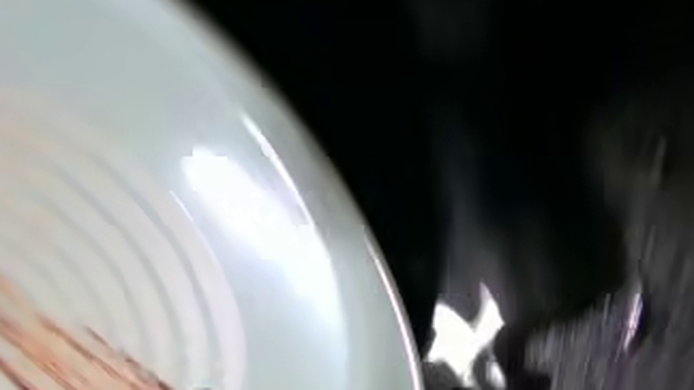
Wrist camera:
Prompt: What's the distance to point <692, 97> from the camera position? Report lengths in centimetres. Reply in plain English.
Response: The distance between the lens and point <692, 97> is 9.4 cm.

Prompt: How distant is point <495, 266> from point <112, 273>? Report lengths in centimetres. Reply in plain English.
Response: The distance from point <112, 273> to point <495, 266> is 6.9 cm.

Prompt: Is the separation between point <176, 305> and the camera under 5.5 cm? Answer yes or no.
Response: No.

